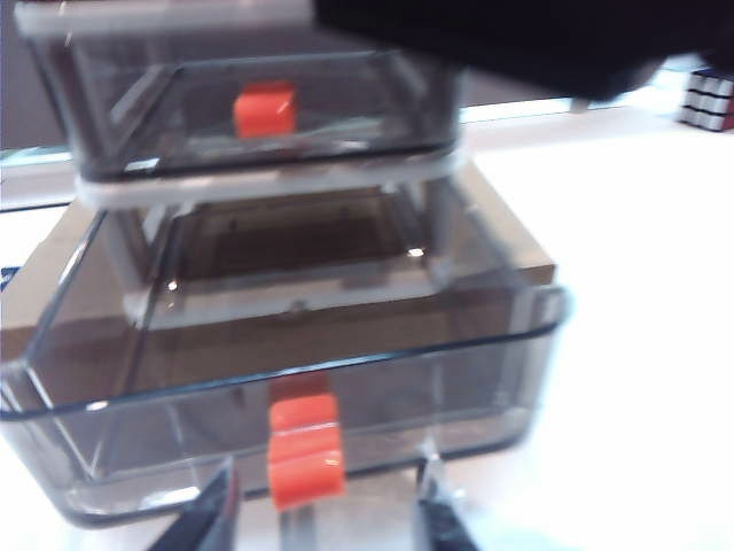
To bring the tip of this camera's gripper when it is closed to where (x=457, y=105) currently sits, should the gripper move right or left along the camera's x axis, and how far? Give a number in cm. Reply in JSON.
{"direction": "right", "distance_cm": 3.7}

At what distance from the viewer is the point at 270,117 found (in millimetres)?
166

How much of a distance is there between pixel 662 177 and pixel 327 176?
49.6cm

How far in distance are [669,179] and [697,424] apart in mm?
357

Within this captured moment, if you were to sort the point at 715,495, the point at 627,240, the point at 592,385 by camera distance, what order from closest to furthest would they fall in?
the point at 715,495 < the point at 592,385 < the point at 627,240

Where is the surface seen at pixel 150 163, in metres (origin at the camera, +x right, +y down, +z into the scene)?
(-0.074, -0.037, 0.171)

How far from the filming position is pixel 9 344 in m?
0.209

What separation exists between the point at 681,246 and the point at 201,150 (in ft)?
1.309

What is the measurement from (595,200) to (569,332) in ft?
0.726

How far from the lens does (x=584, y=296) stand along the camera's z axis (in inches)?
14.62

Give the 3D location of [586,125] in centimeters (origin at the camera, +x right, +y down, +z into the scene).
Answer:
(28.8, -20.7, 71.7)

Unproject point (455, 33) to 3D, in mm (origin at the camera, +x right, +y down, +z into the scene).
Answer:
(20, -61, 132)

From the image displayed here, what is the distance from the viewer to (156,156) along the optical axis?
172 millimetres

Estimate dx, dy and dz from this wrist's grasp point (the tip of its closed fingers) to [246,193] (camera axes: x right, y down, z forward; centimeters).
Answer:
(-3.5, -6.6, 8.1)

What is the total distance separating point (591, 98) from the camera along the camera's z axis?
0.110 meters

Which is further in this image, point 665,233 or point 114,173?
point 665,233

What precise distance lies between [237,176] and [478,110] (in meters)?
0.631

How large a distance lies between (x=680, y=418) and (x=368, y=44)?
248 millimetres

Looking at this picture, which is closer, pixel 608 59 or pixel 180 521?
pixel 180 521

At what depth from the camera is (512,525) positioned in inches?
8.97

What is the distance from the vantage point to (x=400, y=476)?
0.250 m

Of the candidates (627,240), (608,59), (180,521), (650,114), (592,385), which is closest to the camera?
(180,521)

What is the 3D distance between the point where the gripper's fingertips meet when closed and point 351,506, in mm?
158

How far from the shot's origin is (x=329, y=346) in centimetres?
22.9

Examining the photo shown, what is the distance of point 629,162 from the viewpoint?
59.1 centimetres

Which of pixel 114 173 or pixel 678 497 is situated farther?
pixel 678 497

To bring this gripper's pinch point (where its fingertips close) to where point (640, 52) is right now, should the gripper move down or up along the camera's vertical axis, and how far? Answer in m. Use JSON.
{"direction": "up", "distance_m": 0.079}
